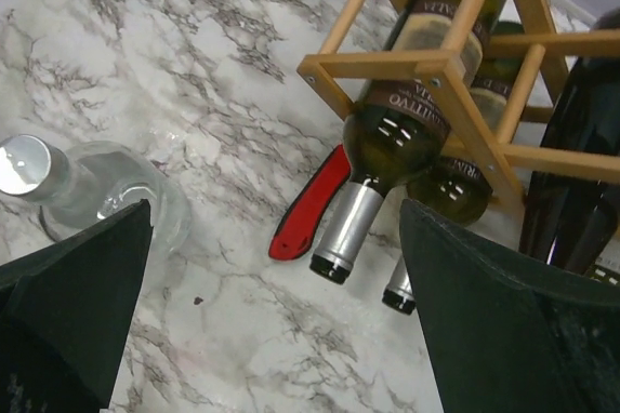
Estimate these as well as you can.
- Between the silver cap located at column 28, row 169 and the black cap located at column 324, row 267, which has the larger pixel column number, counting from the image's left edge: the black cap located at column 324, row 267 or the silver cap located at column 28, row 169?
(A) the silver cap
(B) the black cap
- (B) the black cap
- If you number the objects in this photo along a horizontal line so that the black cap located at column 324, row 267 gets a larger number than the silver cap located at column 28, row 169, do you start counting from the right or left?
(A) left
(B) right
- (A) left
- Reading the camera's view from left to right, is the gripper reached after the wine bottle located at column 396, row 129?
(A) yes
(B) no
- (B) no
